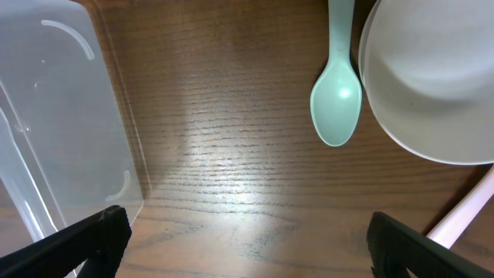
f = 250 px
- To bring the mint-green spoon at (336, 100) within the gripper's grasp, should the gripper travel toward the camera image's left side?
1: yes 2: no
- 2
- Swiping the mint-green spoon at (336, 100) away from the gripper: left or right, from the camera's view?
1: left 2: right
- 2
